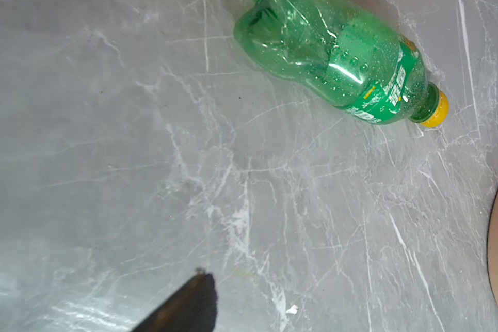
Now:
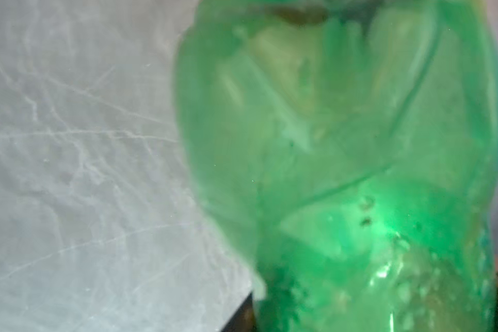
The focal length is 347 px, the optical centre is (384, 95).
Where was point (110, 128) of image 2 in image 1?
hidden
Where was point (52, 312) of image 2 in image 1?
[278, 145]
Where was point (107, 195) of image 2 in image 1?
hidden
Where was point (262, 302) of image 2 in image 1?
moved
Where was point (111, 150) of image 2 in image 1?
hidden
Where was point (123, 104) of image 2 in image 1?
hidden
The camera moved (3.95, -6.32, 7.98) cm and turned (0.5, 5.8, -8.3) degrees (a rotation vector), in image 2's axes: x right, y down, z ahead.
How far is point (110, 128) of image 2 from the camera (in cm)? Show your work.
Match in image 1: hidden, so can't triangulate
Estimated depth ≈ 15.2 cm
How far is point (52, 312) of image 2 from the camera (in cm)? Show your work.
Match in image 1: (278, 145)
Lens distortion: small, but non-square pixels can throw off triangulation
Estimated depth ≈ 14.4 cm
